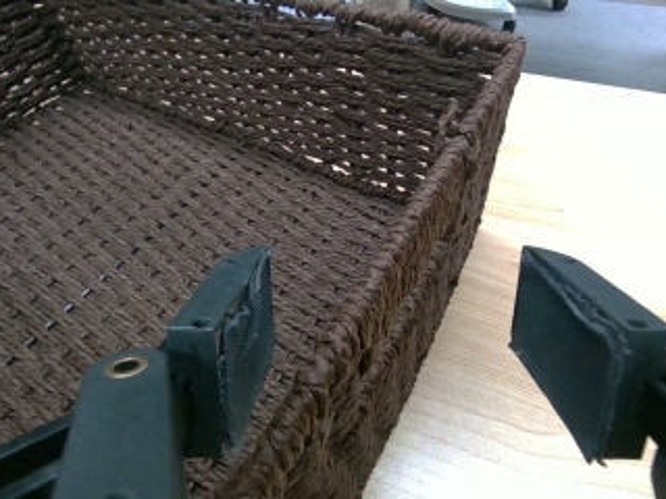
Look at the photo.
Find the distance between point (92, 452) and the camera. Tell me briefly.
About 5.2 cm from the camera.

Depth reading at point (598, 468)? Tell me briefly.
Estimated at 18.9 cm.

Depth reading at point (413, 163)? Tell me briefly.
Maybe 26.6 cm.

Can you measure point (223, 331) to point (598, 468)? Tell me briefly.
Just about 19.4 cm.

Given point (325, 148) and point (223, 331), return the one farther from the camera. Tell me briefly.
point (325, 148)

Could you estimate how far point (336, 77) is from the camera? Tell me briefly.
26.0 cm, roughly.

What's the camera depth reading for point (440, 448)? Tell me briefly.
Roughly 20.1 cm.

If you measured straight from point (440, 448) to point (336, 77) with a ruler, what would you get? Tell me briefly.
roughly 20.3 cm

